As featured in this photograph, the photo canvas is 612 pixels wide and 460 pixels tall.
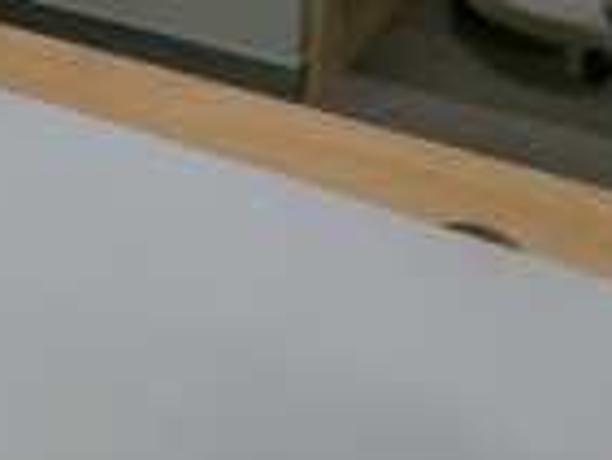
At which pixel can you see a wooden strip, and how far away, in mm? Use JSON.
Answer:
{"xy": [323, 154], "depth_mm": 513}

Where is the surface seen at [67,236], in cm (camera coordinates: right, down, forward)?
(-10.8, 0.3, 41.6)

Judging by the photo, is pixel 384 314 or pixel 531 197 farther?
pixel 531 197

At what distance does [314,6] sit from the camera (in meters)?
1.541

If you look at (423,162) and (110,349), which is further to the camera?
(423,162)

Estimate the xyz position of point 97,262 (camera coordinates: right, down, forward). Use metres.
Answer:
(-0.091, 0.014, 0.403)

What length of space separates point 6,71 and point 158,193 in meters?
0.188

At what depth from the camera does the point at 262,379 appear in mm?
355

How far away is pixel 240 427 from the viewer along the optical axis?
33.7 centimetres

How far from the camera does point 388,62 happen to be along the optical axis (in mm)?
1781

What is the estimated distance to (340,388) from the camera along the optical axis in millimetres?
355

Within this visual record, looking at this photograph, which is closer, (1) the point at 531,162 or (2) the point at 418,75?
(1) the point at 531,162

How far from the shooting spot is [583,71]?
1.772 m

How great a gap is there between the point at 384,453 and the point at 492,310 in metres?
0.089

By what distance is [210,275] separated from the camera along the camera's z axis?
0.400m

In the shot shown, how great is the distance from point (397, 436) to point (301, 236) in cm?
11.6

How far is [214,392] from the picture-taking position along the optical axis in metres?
0.348

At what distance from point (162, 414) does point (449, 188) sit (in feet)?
0.707
